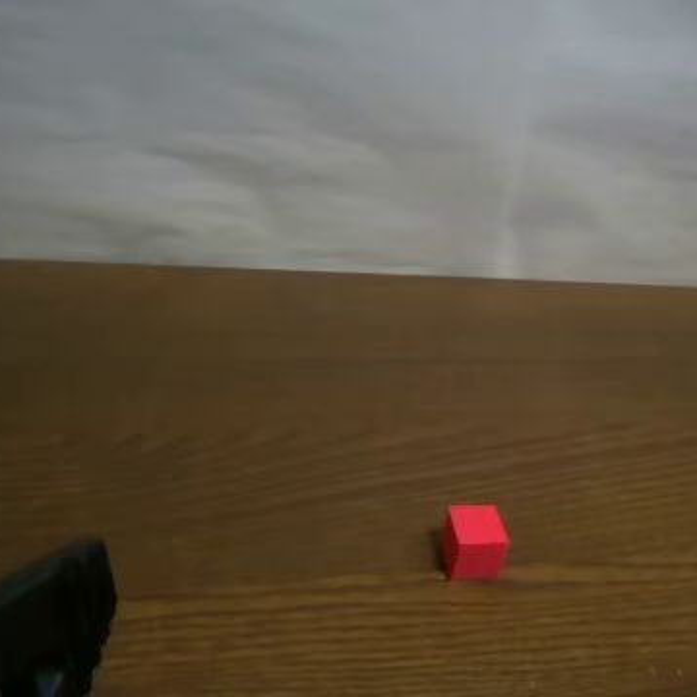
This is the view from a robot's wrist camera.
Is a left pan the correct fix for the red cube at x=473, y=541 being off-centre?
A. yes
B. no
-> B
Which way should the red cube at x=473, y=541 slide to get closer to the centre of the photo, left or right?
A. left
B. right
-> A
